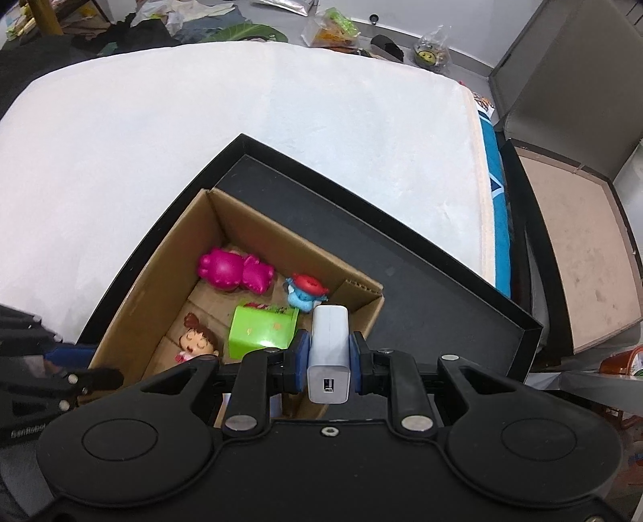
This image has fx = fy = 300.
The 3D distance between the white charger at (328, 353) and the surface at (545, 200) comes to 50.6 cm.
Between the surface at (292, 37) and the surface at (198, 372), the more distant from the lens is the surface at (292, 37).
Looking through the camera, the white charger at (328, 353) is about 12.5 cm away.
Seen from the camera, the surface at (545, 200) lies at a depth of 42.1 cm.
Measured from the camera, the surface at (411, 36) is 106.9 cm away.
The distance from the camera to the surface at (418, 159) is 36.7 cm.
The camera's distance to the surface at (362, 247) comes out to 32.5 cm.
